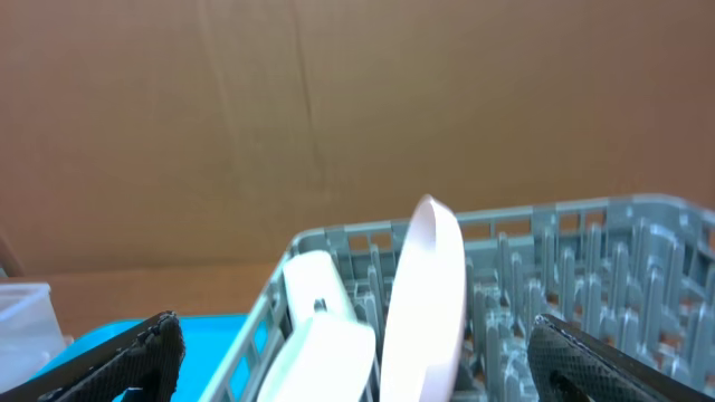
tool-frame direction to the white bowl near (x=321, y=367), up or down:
Down.
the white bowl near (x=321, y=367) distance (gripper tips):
180 millimeters.
